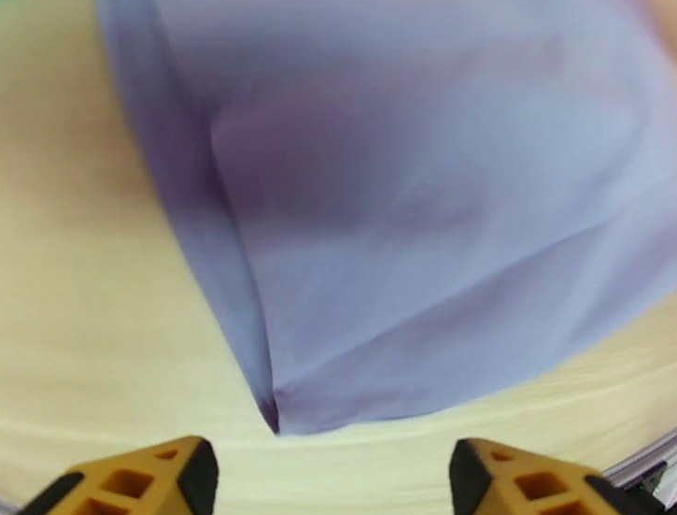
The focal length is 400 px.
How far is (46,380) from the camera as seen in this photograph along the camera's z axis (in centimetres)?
16.4

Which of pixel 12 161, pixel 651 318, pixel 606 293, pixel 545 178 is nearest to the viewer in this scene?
pixel 12 161

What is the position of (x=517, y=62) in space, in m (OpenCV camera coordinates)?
(0.105, -0.114, 0.188)

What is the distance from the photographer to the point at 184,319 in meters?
0.176

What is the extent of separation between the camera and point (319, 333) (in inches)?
7.47

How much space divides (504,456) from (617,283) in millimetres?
228

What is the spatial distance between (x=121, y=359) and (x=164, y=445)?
0.380 feet

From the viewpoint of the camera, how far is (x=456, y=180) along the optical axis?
0.628ft

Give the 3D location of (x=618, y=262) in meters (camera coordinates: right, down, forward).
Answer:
(0.203, 0.002, 0.226)

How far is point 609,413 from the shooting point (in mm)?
254

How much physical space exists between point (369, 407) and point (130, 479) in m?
0.152

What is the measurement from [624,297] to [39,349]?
38.8 cm

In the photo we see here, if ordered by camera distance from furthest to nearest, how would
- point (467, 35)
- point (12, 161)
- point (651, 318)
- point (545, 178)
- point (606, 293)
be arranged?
point (651, 318) → point (606, 293) → point (545, 178) → point (467, 35) → point (12, 161)

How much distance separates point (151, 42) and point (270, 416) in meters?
0.200

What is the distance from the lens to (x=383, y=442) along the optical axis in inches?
8.19

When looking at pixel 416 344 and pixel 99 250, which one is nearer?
pixel 99 250

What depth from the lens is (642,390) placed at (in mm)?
263

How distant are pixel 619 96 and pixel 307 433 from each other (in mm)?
309

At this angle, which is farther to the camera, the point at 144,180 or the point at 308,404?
the point at 308,404

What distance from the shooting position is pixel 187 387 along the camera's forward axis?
0.593 ft

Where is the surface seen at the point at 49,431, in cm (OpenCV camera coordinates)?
(-17.6, 10.5, 16.7)

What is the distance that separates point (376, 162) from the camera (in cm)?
18.2

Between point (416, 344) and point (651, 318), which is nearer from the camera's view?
point (416, 344)
